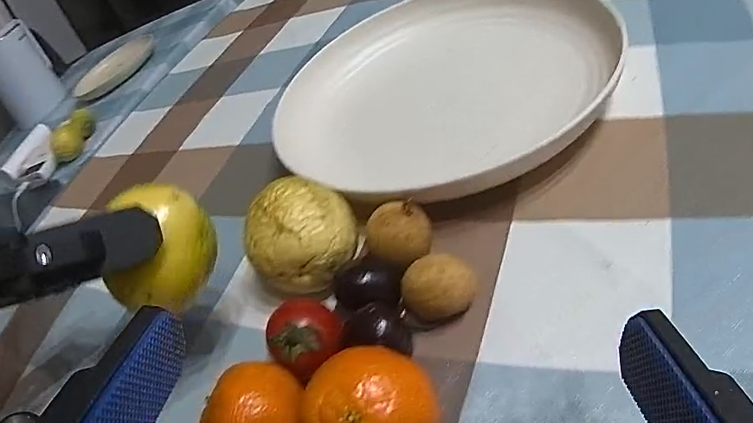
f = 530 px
Input: Numbering them 1 and 2 from the left in this photo, which gets number 1, the wrinkled yellow fruit at column 301, row 233 or the kettle?
Output: the kettle
Input: If the kettle were nudged slightly rightward in the image, would it get farther sideways from the wrinkled yellow fruit at column 301, row 233?
Output: no
Input: With y growing downward, would a filter keeping objects whose y is smaller than the y of the kettle keep the wrinkled yellow fruit at column 301, row 233?
Output: no
Input: To make 'the wrinkled yellow fruit at column 301, row 233 is ___ the camera than the kettle' false, which would you put in the blank, farther from or closer to?
Output: farther from
Input: If the photo is trimmed a little at a time from the top, which of the wrinkled yellow fruit at column 301, row 233 or the kettle gets cut off first?
Output: the kettle
